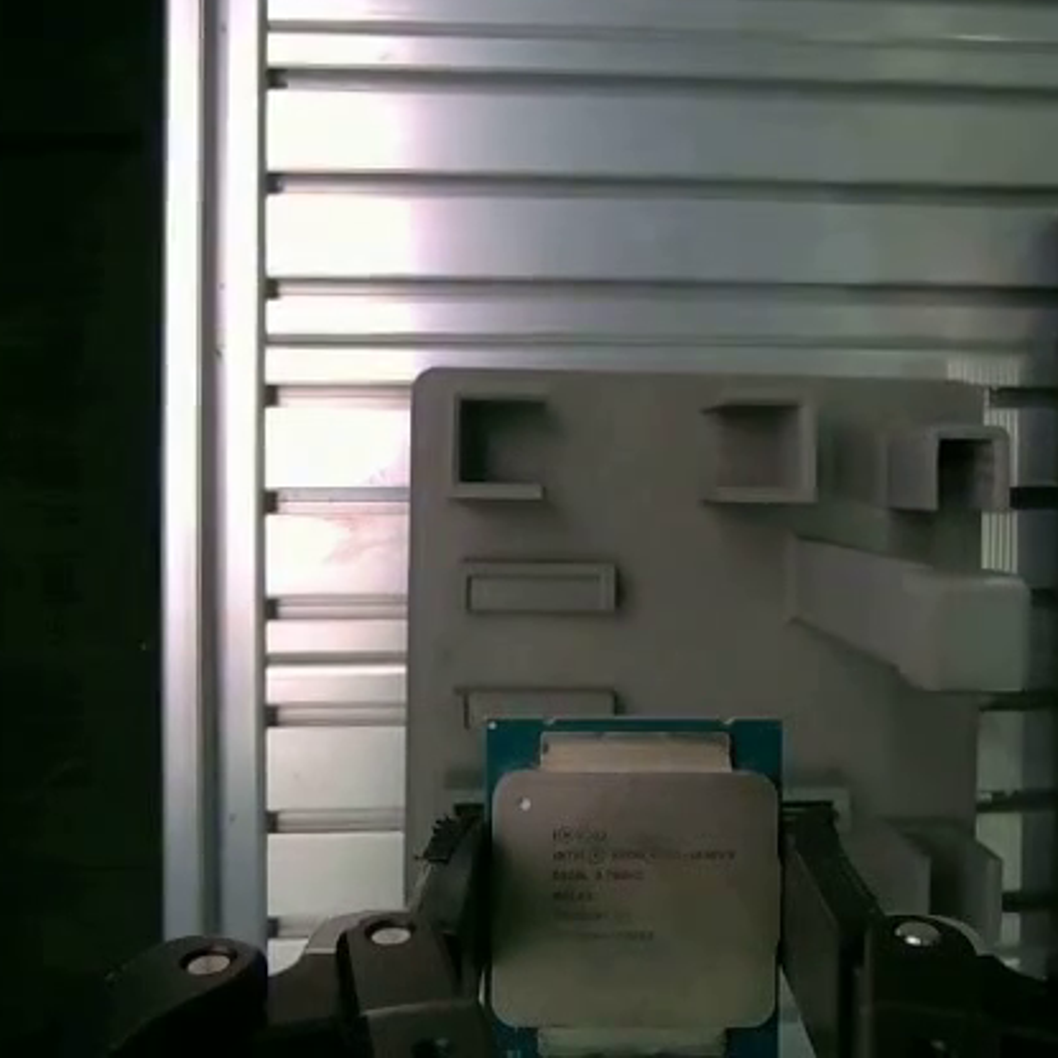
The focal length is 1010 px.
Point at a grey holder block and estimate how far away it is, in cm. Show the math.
Location: (949, 630)
Edges: (897, 668), (916, 563)
Apparent span = √((916 - 897)² + (668 - 563)²) = 107 px
True span ≈ 2.8 cm
Distance from the camera = focal length · true span / apparent span = 1010 · 2.8 / 107 = 26.4 cm
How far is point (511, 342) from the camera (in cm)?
38.4
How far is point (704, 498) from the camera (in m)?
0.380
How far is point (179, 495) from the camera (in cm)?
37.3
